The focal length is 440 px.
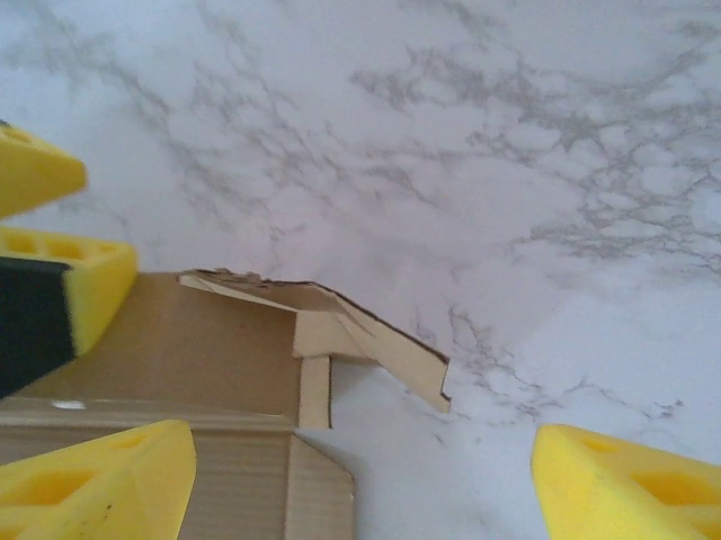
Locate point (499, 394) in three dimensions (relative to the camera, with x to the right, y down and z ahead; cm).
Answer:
(8.9, 7.7, 28.4)

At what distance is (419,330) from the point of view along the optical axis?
30.5 centimetres

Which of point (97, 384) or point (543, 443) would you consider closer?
point (543, 443)

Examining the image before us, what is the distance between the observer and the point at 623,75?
33.2cm

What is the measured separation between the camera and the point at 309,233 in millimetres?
340

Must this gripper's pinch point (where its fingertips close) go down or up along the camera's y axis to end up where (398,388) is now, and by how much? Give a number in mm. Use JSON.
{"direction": "down", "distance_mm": 41}

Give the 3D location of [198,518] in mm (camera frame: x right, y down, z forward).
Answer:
(-108, 163, 293)

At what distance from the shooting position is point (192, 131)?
0.390 m

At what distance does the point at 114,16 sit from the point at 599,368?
0.546 meters

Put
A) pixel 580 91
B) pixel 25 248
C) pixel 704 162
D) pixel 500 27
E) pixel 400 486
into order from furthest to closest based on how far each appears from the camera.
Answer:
pixel 500 27
pixel 580 91
pixel 704 162
pixel 400 486
pixel 25 248

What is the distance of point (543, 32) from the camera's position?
1.166ft

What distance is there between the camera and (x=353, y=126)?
361 millimetres

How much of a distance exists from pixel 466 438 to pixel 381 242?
0.146 meters

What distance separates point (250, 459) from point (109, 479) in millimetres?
253

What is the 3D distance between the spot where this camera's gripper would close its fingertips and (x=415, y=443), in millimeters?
207

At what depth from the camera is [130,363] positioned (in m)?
0.154

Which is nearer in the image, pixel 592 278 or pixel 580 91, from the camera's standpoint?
pixel 592 278

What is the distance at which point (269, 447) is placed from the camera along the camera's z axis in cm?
29.8

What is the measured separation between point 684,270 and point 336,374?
0.785 ft

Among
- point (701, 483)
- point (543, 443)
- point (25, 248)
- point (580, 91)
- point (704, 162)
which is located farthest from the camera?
point (580, 91)

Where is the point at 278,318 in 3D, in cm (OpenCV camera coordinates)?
(-3.3, 1.8, 17.9)

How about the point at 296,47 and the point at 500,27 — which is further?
the point at 296,47

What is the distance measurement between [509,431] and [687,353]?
12.0cm

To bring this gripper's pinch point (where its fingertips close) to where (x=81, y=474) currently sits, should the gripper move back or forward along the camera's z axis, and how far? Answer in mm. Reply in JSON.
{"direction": "back", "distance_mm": 23}

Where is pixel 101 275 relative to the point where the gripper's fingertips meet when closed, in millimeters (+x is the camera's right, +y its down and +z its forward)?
(-86, -36, 52)

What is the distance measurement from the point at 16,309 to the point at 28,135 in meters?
0.125

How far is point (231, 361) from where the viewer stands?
16.4cm
